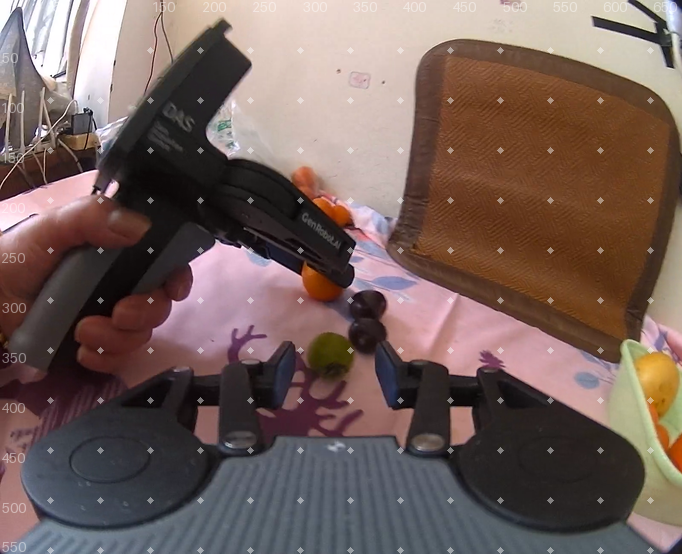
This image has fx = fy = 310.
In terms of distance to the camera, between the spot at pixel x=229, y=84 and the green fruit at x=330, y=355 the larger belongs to the green fruit at x=330, y=355.
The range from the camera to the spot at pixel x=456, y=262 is 39.2 cm.
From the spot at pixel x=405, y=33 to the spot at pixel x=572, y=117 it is 25.5 cm.
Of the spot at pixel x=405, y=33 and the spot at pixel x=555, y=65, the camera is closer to the spot at pixel x=555, y=65.
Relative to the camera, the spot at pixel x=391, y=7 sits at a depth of 34.2 cm.
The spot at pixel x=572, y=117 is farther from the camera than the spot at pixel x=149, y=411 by 20.8 cm.
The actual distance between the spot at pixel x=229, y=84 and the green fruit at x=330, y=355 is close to 14.8 cm.
